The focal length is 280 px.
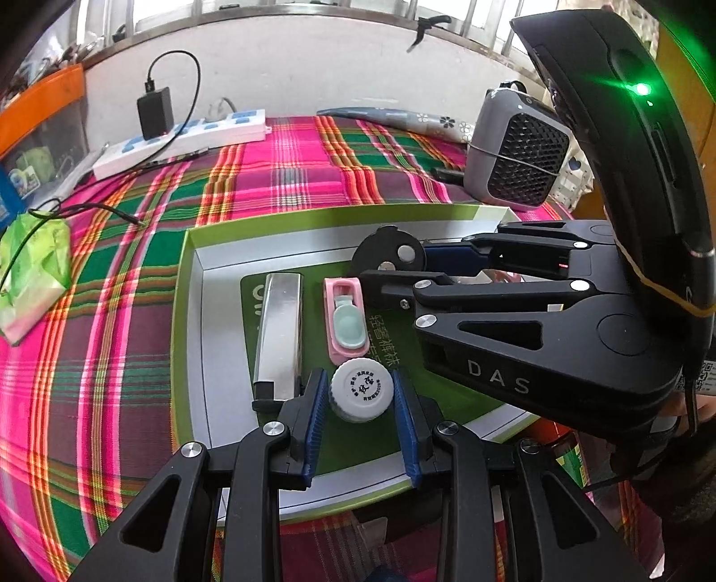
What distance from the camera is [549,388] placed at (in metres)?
0.052

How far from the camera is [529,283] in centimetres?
8.0

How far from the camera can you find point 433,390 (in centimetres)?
13.5

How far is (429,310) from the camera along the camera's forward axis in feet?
0.335

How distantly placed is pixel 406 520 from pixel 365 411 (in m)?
0.049

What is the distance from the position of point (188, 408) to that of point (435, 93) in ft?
2.268

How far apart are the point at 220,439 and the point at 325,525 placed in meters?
0.060

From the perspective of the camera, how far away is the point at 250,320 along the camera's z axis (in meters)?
0.142

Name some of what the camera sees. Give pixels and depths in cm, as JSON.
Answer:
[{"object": "pink clip", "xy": [345, 320], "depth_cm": 12.7}, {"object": "green box", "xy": [287, 224], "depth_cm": 15.3}, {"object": "silver lighter", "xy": [279, 334], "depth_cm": 13.0}, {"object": "grey heater", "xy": [515, 157], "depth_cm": 20.7}, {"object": "small white bottle", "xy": [361, 391], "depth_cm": 11.0}]

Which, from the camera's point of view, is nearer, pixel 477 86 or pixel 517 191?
pixel 517 191

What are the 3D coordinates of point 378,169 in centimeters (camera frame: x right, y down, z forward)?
(2.1, -13.3, 24.9)

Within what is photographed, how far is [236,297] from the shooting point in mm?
149

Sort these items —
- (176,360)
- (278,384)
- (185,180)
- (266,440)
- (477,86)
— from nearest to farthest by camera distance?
(266,440), (176,360), (278,384), (185,180), (477,86)

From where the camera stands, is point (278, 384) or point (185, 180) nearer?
point (278, 384)

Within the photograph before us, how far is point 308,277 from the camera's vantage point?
165 mm

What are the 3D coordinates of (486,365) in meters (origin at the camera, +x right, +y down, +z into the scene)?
(0.035, 0.017, 0.068)

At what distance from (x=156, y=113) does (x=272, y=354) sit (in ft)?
1.139

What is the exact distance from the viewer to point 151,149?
229 millimetres
